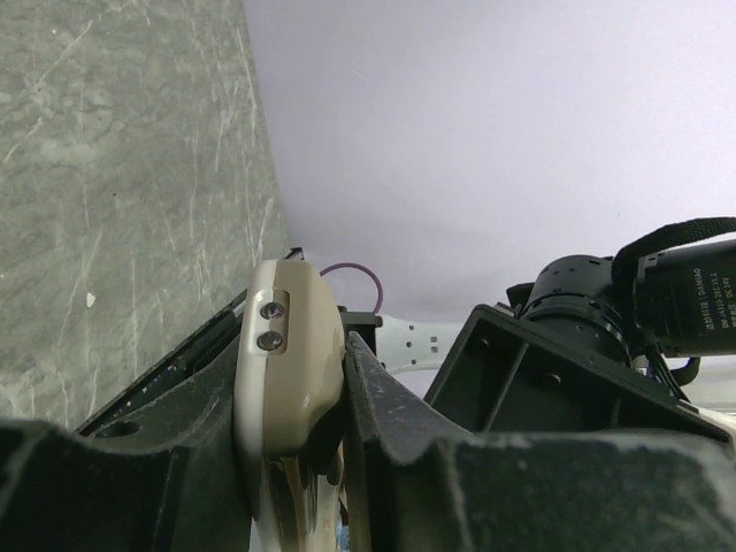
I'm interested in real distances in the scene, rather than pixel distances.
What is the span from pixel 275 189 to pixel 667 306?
0.55 metres

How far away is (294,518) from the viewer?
4.16 inches

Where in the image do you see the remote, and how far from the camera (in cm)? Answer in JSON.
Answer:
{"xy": [290, 345], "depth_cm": 9.8}

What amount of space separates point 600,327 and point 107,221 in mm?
328

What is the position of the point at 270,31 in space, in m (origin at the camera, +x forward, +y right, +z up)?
(0.690, -0.138, 0.345)

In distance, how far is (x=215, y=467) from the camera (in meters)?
0.07

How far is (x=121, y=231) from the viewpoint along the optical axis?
0.36 m

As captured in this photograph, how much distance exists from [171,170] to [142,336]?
0.16 m

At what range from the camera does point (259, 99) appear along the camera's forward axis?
2.234 feet

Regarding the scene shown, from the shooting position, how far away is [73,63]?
0.33m

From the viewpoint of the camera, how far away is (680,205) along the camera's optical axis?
69.4 cm

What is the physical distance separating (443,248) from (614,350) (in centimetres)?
51.0

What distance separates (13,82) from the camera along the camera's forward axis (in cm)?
27.9

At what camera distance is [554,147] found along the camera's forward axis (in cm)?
68.9

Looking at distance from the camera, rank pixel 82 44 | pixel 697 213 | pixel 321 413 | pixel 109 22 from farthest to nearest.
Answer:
pixel 697 213
pixel 109 22
pixel 82 44
pixel 321 413

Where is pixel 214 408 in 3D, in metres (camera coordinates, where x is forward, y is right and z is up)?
(0.084, -0.027, -0.023)

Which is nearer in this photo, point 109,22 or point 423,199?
point 109,22

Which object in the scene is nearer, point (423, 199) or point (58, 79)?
point (58, 79)
